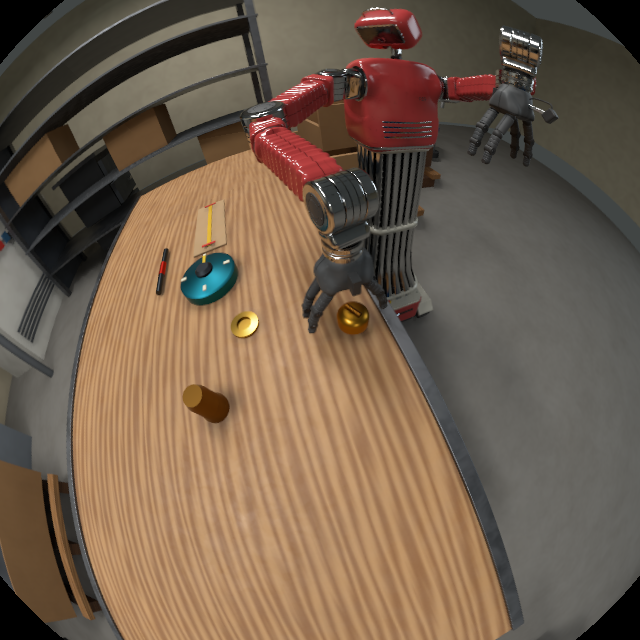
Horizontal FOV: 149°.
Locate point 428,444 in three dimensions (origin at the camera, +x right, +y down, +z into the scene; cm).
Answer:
(19.2, 22.1, 37.0)

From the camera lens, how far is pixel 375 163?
0.778 metres

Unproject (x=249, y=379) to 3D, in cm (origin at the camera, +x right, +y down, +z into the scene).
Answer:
(-14.3, 12.0, 47.6)

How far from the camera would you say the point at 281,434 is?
41.1cm

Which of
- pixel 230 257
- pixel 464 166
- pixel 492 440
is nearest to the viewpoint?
pixel 230 257

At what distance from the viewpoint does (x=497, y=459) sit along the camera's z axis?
3.101 ft

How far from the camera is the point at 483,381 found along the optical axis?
3.932 feet

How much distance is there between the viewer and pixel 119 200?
2.210 metres

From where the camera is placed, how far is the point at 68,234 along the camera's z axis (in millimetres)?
2195

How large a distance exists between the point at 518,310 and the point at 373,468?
5.767 ft

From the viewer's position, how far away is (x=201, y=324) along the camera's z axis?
564 millimetres

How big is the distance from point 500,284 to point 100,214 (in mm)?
4594

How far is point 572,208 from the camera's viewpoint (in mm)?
2195

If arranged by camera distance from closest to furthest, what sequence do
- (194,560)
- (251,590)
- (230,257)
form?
(251,590) → (194,560) → (230,257)

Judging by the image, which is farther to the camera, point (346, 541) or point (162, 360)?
point (162, 360)

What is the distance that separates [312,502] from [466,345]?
1.362m

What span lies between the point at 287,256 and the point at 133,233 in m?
0.904

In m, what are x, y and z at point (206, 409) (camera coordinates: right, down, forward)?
(-0.198, 0.156, 0.380)

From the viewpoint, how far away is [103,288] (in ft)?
2.379

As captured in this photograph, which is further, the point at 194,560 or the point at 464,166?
the point at 464,166

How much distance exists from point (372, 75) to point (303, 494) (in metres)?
1.060

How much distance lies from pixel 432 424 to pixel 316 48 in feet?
19.204
